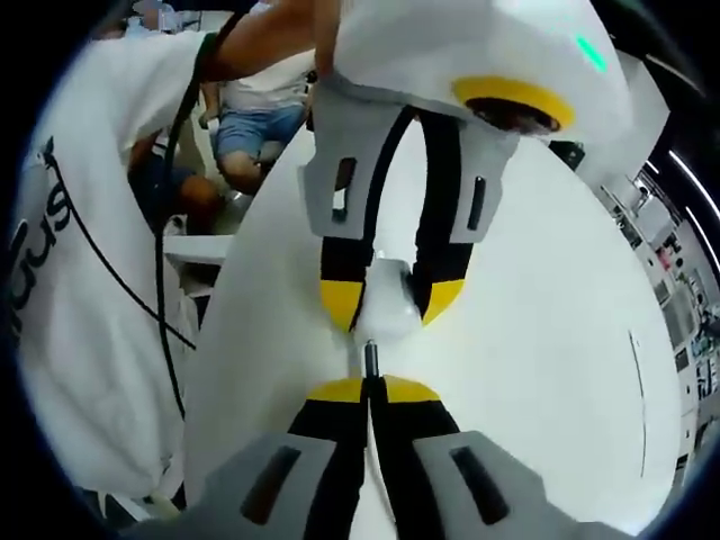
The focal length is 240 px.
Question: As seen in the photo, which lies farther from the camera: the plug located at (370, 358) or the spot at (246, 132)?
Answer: the spot at (246, 132)

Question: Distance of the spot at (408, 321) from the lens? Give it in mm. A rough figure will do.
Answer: 131 millimetres

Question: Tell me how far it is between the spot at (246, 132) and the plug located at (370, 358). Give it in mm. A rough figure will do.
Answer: 961 millimetres

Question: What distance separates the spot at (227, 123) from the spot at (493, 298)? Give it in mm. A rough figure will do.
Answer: 1042 millimetres

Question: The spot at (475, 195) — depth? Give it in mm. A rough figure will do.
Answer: 104 millimetres

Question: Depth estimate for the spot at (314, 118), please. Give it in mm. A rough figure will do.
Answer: 69 millimetres

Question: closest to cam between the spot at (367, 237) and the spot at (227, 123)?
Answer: the spot at (367, 237)

